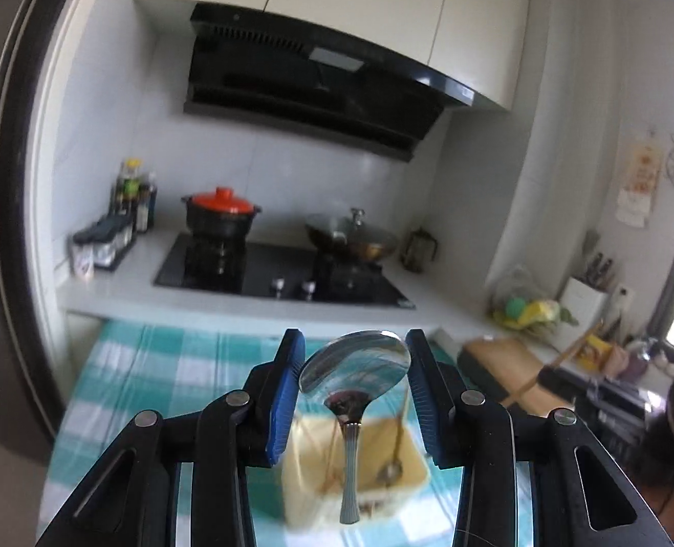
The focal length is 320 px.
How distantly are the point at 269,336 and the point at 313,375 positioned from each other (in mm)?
646

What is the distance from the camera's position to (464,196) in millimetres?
1126

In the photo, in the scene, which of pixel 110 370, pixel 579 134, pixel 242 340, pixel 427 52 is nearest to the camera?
pixel 110 370

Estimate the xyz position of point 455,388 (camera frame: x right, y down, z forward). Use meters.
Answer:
(0.033, 0.033, 0.082)

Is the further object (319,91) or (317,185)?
(317,185)

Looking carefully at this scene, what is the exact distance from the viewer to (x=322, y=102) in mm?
940

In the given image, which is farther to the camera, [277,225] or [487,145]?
[277,225]

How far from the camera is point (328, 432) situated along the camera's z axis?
391 millimetres

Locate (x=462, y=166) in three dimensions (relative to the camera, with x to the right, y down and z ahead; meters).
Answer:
(0.501, -0.425, 1.146)

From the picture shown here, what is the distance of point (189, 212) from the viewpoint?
0.822 metres

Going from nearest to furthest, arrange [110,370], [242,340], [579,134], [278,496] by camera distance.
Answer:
[278,496] < [110,370] < [242,340] < [579,134]

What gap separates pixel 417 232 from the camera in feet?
4.202

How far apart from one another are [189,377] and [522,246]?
1.081 metres

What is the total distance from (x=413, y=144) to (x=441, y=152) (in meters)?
0.218

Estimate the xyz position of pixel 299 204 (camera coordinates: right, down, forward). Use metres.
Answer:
(-0.149, -0.267, 1.207)

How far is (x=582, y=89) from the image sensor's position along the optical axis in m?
0.745

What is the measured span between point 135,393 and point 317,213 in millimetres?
957

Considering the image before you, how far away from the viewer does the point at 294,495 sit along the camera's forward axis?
0.306 m

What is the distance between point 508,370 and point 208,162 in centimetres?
116.2

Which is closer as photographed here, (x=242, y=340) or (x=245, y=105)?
(x=242, y=340)

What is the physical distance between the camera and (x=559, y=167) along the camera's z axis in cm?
87.9

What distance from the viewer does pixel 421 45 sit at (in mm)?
723

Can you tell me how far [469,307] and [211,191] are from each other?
1.032m
